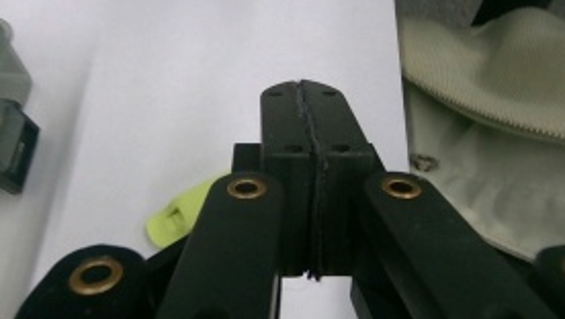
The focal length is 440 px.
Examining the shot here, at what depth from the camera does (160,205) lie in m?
0.17

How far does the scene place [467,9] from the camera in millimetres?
1046

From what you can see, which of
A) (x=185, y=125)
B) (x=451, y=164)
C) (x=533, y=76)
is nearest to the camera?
(x=185, y=125)

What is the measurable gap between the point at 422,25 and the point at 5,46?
10.26 inches

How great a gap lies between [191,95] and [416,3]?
0.98 meters

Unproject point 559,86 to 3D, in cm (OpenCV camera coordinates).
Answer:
(13.5, -3.6, 21.8)

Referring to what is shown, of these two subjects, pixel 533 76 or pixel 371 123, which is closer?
pixel 371 123

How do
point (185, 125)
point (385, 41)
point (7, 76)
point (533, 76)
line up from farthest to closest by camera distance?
point (533, 76) → point (385, 41) → point (185, 125) → point (7, 76)

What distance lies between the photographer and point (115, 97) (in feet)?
0.59

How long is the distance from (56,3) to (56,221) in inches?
3.99

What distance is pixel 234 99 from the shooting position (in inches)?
7.42

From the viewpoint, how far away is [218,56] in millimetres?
195

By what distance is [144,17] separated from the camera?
197 millimetres

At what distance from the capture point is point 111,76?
0.602 ft

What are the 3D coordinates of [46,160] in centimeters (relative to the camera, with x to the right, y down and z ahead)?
(-9.1, 0.0, 16.6)

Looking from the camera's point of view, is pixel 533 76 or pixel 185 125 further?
pixel 533 76

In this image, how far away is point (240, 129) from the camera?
184 mm

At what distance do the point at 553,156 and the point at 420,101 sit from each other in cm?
8.2

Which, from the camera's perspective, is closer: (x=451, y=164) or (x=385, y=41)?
(x=385, y=41)

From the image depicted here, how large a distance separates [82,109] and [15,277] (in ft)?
0.22

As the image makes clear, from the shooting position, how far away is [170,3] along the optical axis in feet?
0.66

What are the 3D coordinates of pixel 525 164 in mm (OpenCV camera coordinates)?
(123, 2, 229)

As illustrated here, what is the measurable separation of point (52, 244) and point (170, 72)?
8.3 centimetres
